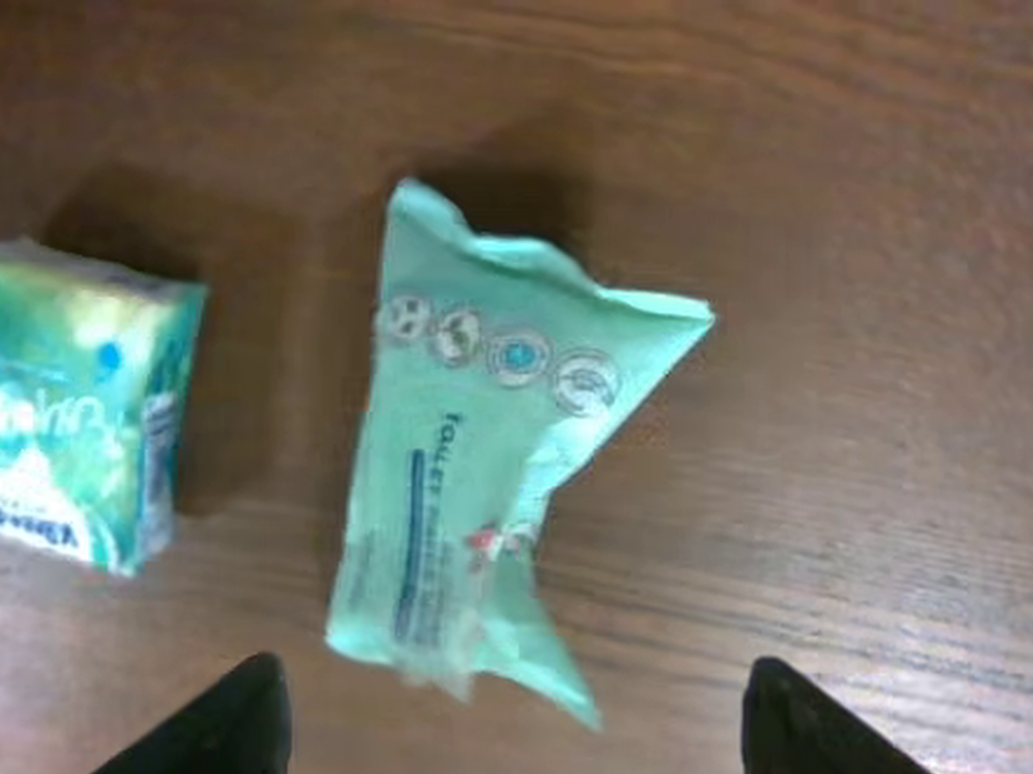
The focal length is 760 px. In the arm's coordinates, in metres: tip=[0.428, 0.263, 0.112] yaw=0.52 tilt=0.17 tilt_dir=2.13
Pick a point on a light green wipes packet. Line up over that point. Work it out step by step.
Light green wipes packet: at (484, 468)
Where the gripper would land: (515, 479)
Offset right in the image ≈ -0.007 m
Offset up in the image ≈ 0.002 m
Image right, in the arm's axes = (cos(yaw), sin(yaw)) = (cos(0.52), sin(0.52)) = (0.868, 0.497)
Image up, in the arm's axes = (-sin(yaw), cos(yaw)) = (-0.497, 0.868)
Move = offset right × image right + offset up × image up = -0.007 × (0.868, 0.497) + 0.002 × (-0.497, 0.868) = (-0.007, -0.002) m
Goal = tip + move = (0.428, 0.263) + (-0.007, -0.002) = (0.421, 0.261) m
Distance to move = √((-0.007)² + (-0.002)²) = 0.007 m
Lined up to begin with (within 0.02 m)? 0.007 < 0.02, so yes
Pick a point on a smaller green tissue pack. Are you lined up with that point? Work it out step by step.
Smaller green tissue pack: at (71, 405)
Where the gripper would land: (515, 479)
Offset right in the image ≈ -0.106 m
Offset up in the image ≈ 0.014 m
Image right, in the arm's axes = (cos(yaw), sin(yaw)) = (cos(0.52), sin(0.52)) = (0.868, 0.497)
Image up, in the arm's axes = (-sin(yaw), cos(yaw)) = (-0.497, 0.868)
Move = offset right × image right + offset up × image up = -0.106 × (0.868, 0.497) + 0.014 × (-0.497, 0.868) = (-0.099, -0.041) m
Goal = tip + move = (0.428, 0.263) + (-0.099, -0.041) = (0.329, 0.222) m
Distance to move = √((-0.099)² + (-0.041)²) = 0.107 m
Lined up (within 0.02 m)? 0.107 ≥ 0.02, so no
